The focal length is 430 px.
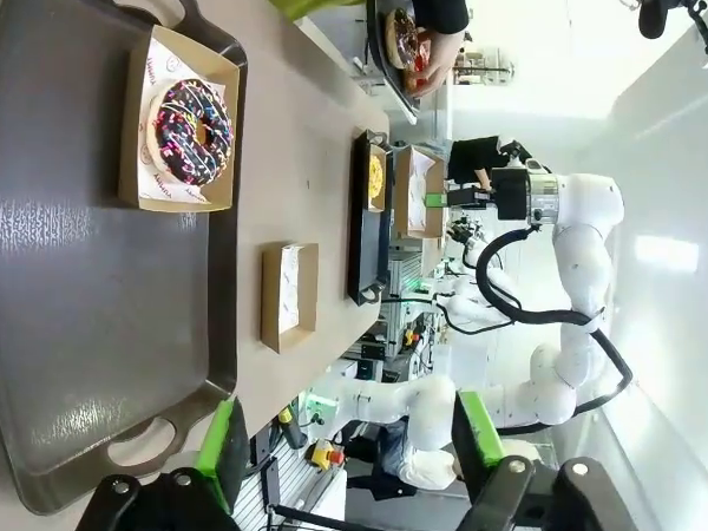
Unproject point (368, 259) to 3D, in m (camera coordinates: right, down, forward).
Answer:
(0.035, -0.016, 1.020)

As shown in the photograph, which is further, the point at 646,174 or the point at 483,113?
the point at 483,113

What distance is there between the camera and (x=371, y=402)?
3.616 ft

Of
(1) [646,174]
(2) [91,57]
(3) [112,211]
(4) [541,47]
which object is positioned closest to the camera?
(2) [91,57]

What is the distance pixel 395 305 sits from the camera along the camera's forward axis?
298.3 centimetres

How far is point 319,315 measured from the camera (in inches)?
30.05

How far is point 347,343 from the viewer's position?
0.94 metres

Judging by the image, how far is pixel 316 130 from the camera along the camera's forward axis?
0.68 m

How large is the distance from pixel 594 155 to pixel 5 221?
4.87m

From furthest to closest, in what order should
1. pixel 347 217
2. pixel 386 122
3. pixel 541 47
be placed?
1. pixel 541 47
2. pixel 386 122
3. pixel 347 217

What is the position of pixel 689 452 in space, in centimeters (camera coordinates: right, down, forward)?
(224.0, 122.8, 200.0)

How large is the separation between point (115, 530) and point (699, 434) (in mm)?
3145

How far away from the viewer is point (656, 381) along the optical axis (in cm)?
264.4

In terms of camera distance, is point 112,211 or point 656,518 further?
point 656,518

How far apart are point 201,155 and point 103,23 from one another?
0.14m

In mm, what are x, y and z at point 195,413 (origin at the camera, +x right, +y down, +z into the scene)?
(-160, 149, 394)

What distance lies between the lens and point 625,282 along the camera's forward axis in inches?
132.41

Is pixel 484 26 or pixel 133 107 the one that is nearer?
pixel 133 107

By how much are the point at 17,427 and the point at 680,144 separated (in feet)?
11.74

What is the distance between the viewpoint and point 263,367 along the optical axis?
57.2 centimetres

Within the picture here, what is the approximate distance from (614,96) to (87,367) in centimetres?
470.1

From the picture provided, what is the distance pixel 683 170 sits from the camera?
94.13 inches

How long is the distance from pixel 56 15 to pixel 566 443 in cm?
552.4
